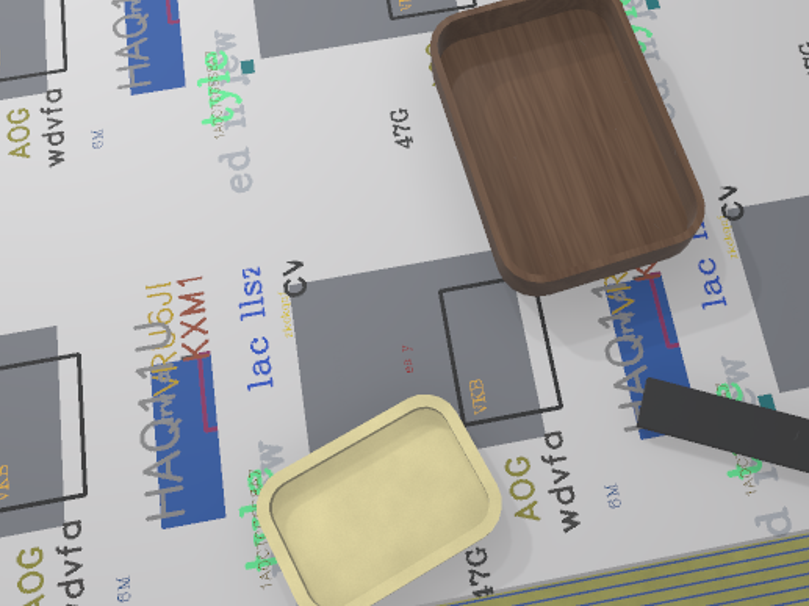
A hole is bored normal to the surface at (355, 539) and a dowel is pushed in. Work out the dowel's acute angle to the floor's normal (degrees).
0
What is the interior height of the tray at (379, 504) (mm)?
8
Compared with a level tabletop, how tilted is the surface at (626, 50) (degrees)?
86
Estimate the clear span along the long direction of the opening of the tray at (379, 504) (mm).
107
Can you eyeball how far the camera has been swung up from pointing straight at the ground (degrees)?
16
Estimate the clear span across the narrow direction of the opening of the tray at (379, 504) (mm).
71
